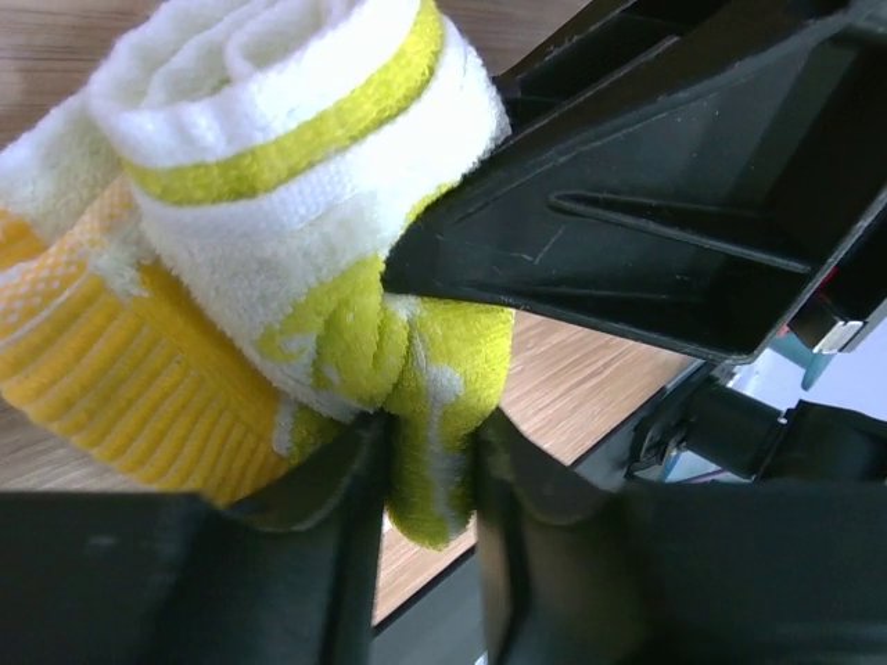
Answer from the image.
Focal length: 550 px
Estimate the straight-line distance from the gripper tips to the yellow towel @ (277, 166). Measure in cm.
8.7cm
